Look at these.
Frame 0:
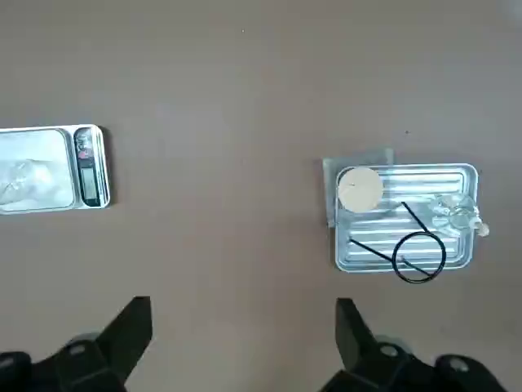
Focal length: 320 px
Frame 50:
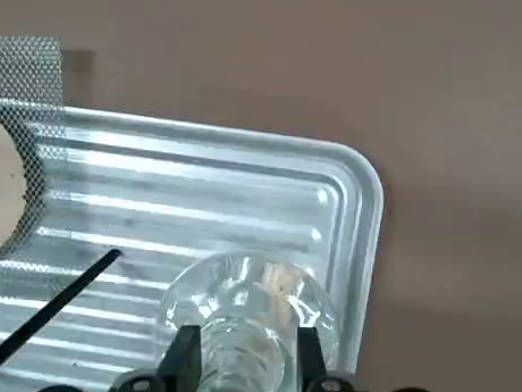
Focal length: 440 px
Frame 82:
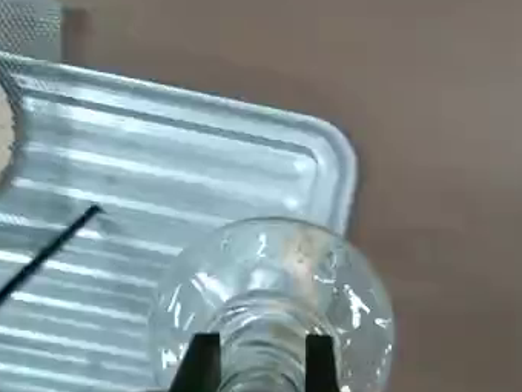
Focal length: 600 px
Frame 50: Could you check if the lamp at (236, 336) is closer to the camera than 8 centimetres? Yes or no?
No

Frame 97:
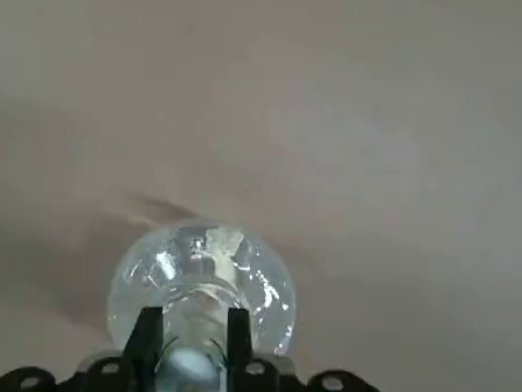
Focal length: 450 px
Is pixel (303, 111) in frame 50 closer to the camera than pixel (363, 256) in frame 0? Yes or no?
Yes

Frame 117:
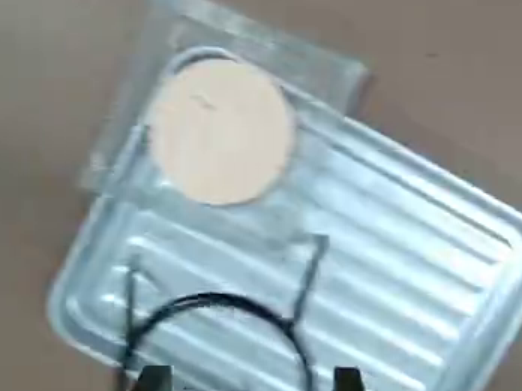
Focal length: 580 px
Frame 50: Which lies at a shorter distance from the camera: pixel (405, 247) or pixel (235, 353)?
Pixel (235, 353)

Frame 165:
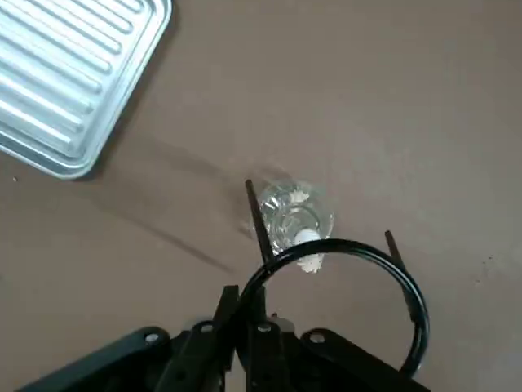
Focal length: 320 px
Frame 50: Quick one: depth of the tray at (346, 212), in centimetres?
21.7 centimetres

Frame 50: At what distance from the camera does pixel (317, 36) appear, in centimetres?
21.1 centimetres

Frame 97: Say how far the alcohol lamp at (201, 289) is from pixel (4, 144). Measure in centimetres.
12.1 centimetres

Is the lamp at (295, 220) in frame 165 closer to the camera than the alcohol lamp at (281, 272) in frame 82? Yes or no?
No

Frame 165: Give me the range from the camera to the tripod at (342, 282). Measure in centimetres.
36.1 centimetres

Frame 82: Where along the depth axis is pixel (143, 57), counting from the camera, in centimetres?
30.5 centimetres

